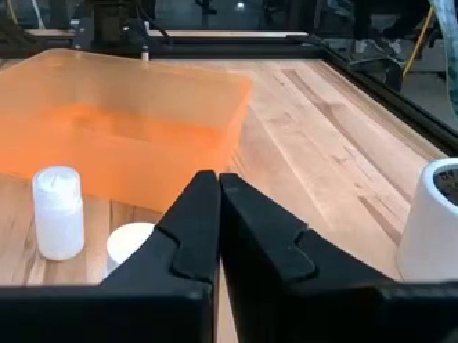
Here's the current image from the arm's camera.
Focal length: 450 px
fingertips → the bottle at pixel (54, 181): 8 inches.
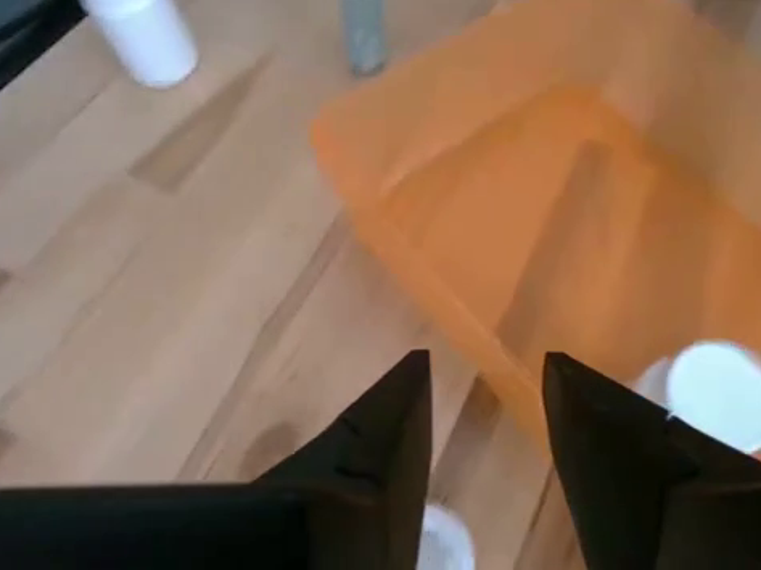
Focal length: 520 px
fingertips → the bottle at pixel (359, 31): 9 inches.
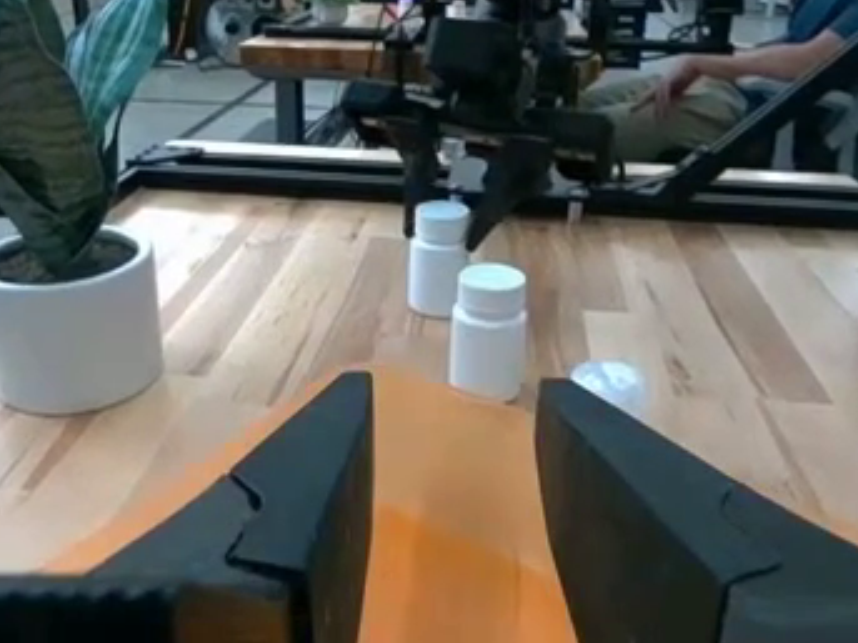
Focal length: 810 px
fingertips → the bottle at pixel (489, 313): 13 inches.
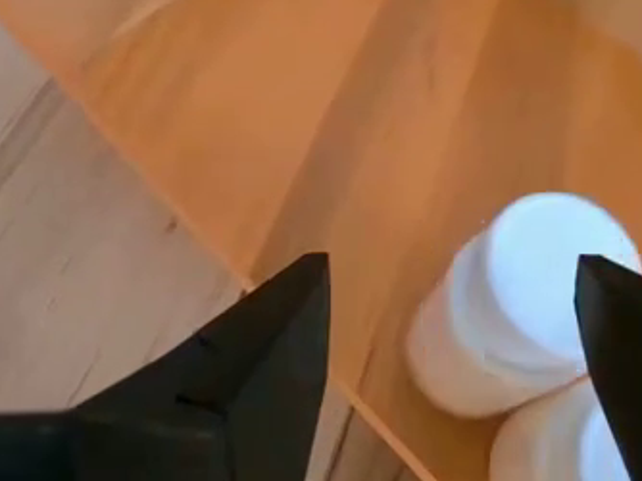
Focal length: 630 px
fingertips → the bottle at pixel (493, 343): 1 inch.
